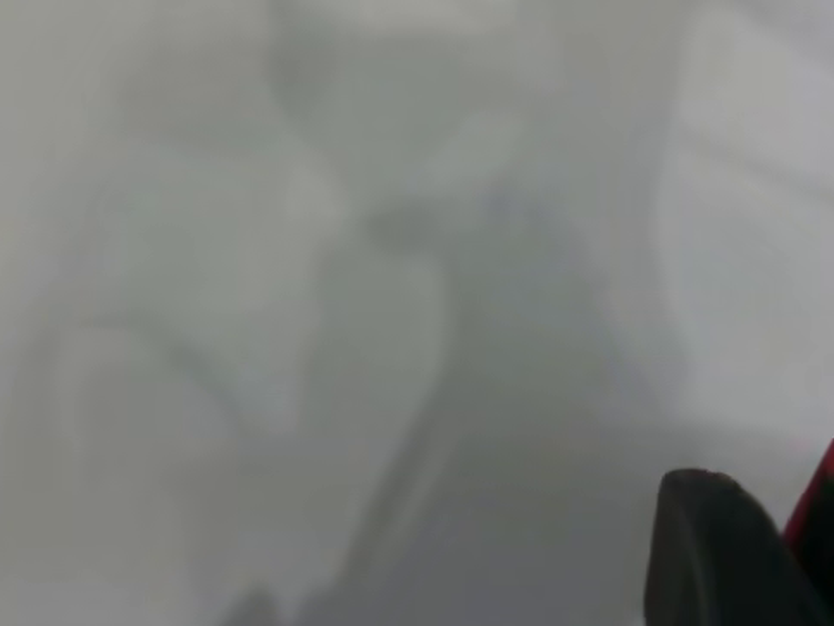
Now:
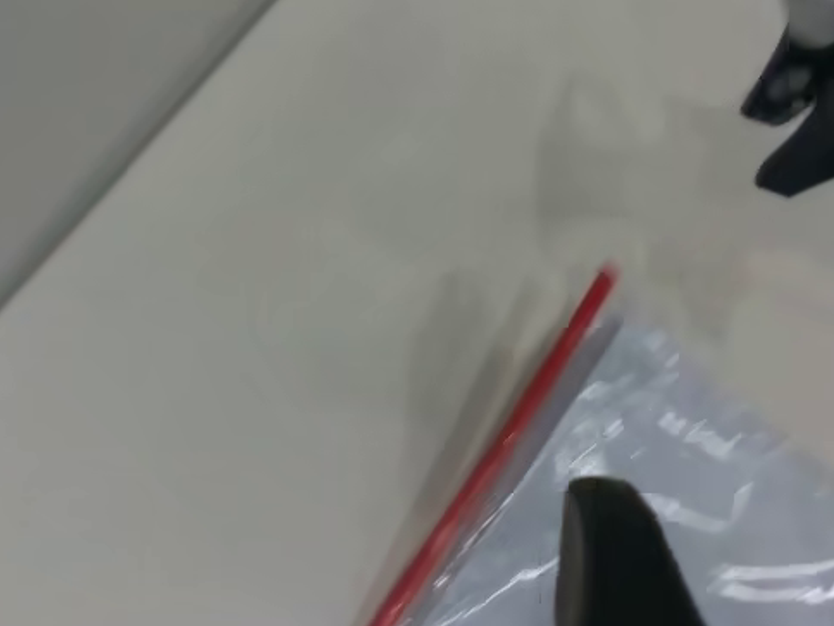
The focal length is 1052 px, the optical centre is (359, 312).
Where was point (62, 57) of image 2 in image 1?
out of view
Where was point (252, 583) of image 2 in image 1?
out of view
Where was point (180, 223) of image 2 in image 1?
out of view
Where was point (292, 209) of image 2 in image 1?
out of view
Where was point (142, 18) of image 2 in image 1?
out of view
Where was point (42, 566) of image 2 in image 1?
out of view
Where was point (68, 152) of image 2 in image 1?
out of view
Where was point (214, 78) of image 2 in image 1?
out of view
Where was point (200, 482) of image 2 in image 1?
out of view
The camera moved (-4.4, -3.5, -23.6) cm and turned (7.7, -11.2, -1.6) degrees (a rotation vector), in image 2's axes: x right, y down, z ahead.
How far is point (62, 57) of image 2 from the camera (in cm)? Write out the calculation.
Match in image 1: out of view, so can't triangulate
Depth: about 48.3 cm
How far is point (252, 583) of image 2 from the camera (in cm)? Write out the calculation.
Match in image 1: out of view, so can't triangulate
Depth: about 45.3 cm
